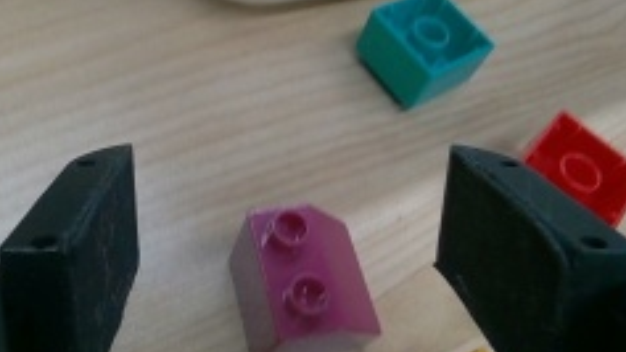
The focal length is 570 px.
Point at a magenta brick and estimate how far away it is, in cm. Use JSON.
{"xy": [307, 308], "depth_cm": 12.6}
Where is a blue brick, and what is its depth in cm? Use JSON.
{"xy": [423, 46], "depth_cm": 19.2}
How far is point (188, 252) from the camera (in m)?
0.160
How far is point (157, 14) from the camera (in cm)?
20.5
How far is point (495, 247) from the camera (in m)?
0.087
